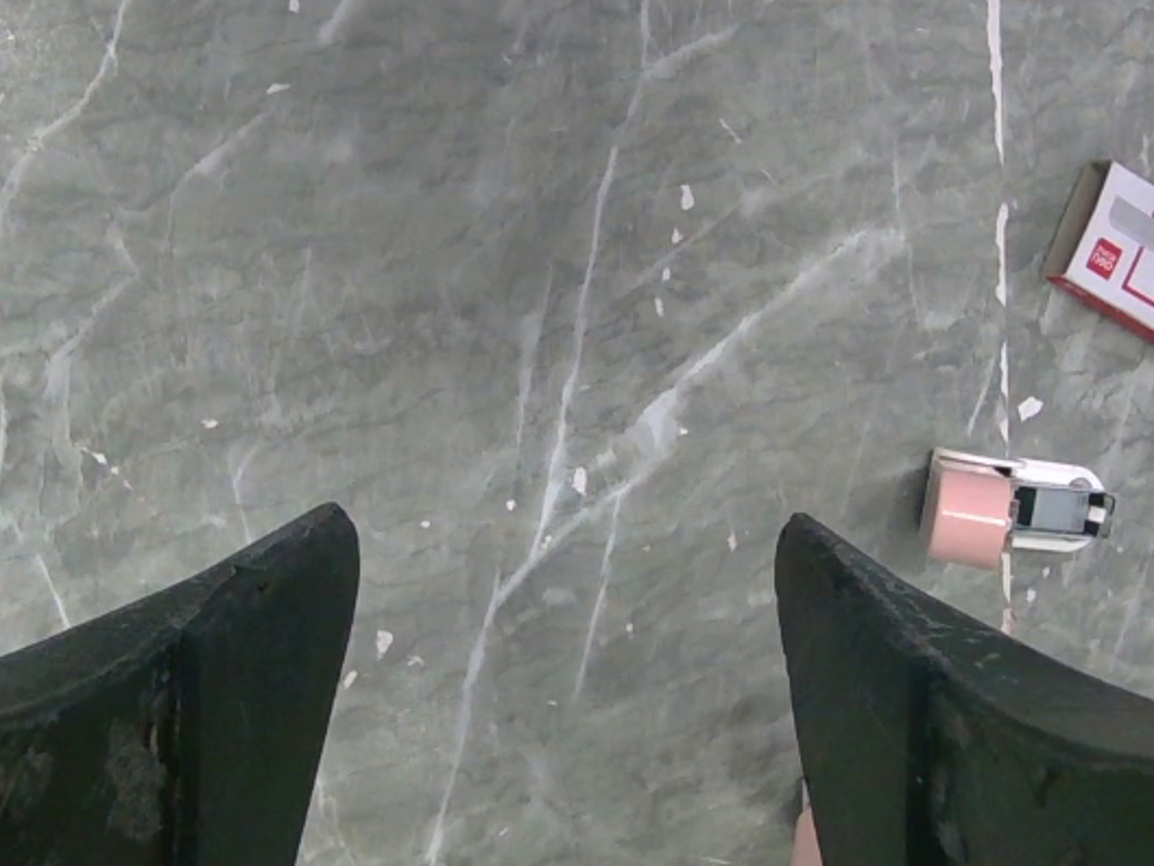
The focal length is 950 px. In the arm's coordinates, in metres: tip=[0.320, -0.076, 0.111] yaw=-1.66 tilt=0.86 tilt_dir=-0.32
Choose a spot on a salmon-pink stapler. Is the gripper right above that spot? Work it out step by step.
Salmon-pink stapler: at (1043, 520)
Spot straight below the gripper: (477, 452)
Error right in the picture ≈ 0.164 m
Error up in the picture ≈ -0.020 m
Picture right, in the arm's axes = (cos(yaw), sin(yaw)) = (cos(-1.66), sin(-1.66)) = (-0.089, -0.996)
Picture up, in the arm's axes = (-sin(yaw), cos(yaw)) = (0.996, -0.089)
Move = error right × picture right + error up × picture up = 0.164 × (-0.089, -0.996) + (-0.020) × (0.996, -0.089) = (-0.035, -0.162) m
New position = tip + move = (0.320, -0.076) + (-0.035, -0.162) = (0.285, -0.238) m
Distance to move = √((-0.035)² + (-0.162)²) = 0.166 m
Lined up (within 0.02 m)? 0.166 ≥ 0.02, so no
